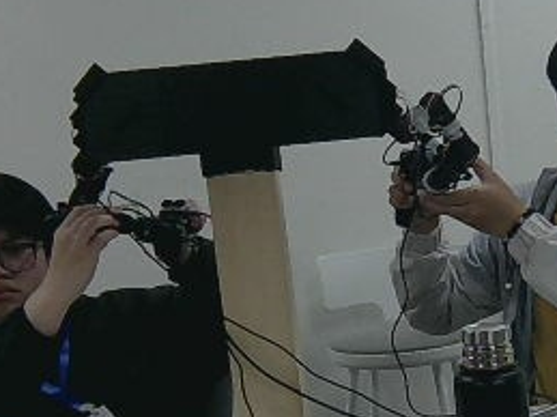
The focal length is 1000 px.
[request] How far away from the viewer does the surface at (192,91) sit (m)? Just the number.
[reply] 1.39
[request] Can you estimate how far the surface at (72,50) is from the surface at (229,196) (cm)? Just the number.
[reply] 144
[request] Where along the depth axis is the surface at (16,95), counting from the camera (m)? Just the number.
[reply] 2.72
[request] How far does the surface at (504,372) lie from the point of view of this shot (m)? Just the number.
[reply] 0.92
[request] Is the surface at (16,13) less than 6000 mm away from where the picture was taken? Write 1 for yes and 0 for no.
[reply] 1
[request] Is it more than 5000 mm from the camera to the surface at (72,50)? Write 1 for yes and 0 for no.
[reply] 0
